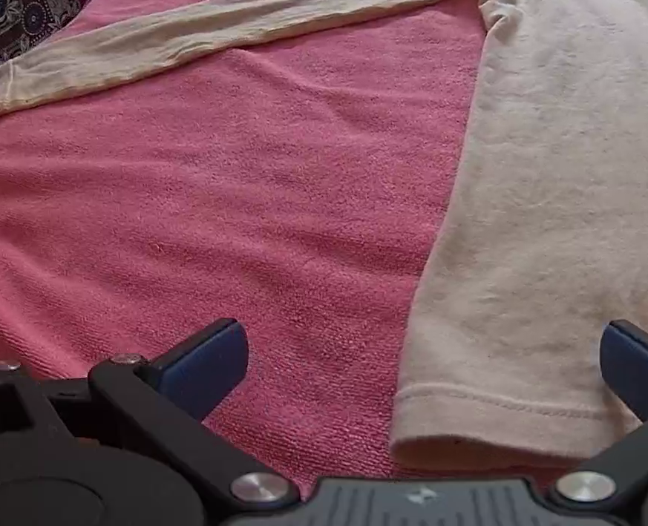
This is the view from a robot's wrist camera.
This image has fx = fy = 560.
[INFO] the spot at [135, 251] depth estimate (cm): 21.6
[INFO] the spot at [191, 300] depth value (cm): 19.4
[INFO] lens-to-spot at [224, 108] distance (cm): 28.1
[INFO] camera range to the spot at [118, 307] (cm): 19.8
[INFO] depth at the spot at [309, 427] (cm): 15.6
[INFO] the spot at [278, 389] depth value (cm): 16.6
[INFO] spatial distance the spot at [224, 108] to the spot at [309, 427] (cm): 18.5
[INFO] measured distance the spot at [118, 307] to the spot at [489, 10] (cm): 26.5
